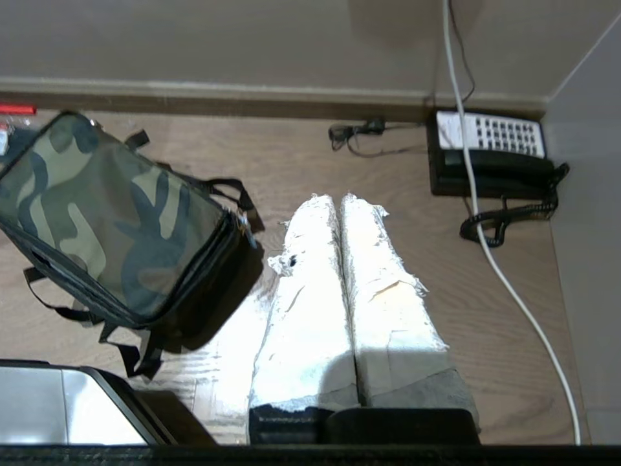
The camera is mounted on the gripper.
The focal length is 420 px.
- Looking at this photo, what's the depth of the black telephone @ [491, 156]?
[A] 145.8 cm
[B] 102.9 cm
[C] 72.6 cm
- [C] 72.6 cm
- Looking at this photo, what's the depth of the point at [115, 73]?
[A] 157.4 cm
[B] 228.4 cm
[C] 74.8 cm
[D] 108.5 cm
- [C] 74.8 cm
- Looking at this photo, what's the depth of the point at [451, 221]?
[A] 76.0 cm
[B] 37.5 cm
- [A] 76.0 cm
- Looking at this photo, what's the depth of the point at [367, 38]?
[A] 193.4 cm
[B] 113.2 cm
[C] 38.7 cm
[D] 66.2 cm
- [D] 66.2 cm
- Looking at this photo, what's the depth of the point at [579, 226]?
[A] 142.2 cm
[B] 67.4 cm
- [B] 67.4 cm
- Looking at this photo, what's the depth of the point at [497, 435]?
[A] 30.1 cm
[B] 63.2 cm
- [B] 63.2 cm
